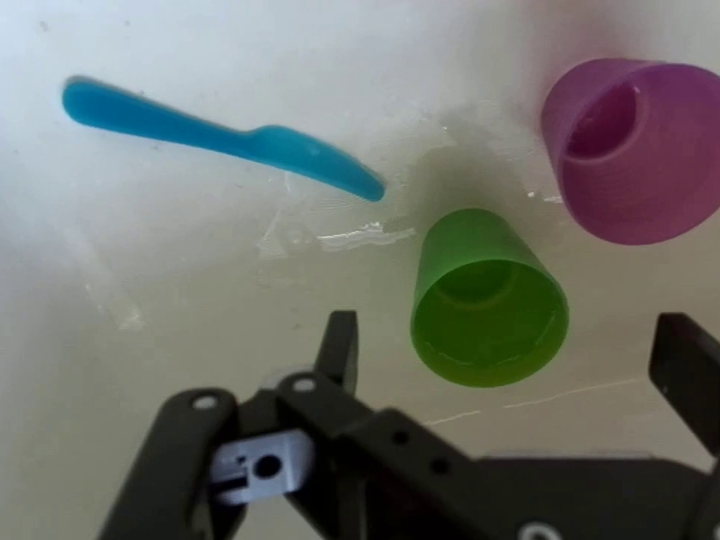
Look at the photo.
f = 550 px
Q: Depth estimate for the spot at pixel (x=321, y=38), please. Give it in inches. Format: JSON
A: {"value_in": 11.0}
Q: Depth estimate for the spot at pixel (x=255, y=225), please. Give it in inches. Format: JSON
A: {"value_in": 13.1}
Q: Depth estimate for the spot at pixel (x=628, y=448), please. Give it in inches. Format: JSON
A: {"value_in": 15.9}
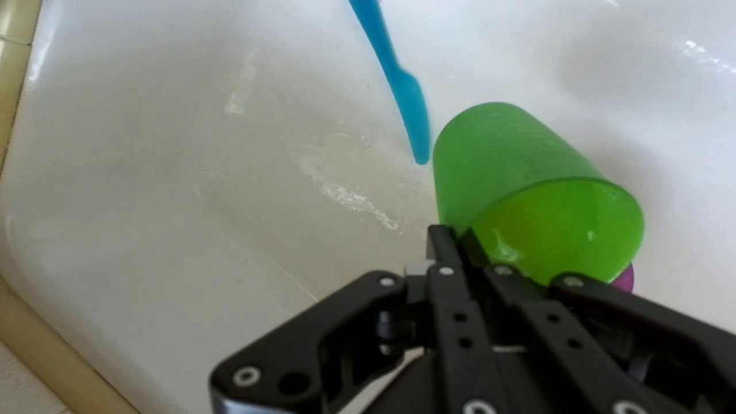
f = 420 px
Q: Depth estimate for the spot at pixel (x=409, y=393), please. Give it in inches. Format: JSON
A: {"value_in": 3.3}
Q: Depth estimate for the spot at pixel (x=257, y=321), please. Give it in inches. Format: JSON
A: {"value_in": 15.6}
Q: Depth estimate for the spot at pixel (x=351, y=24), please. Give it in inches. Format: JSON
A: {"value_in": 13.9}
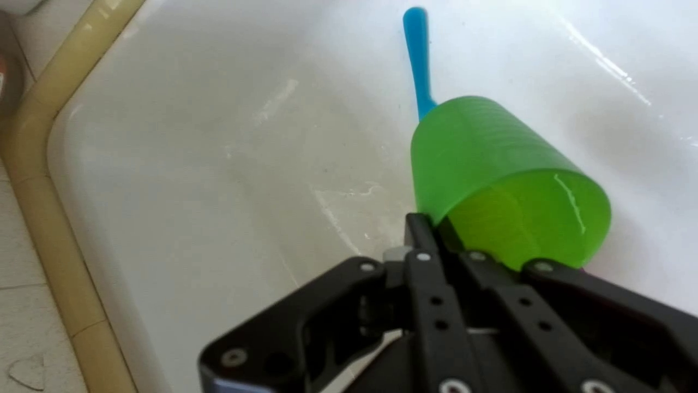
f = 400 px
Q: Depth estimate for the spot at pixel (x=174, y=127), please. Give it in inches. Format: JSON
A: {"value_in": 16.6}
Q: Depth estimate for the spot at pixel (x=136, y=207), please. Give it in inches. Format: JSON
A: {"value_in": 14.9}
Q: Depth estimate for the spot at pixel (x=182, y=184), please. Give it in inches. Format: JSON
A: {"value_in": 16.6}
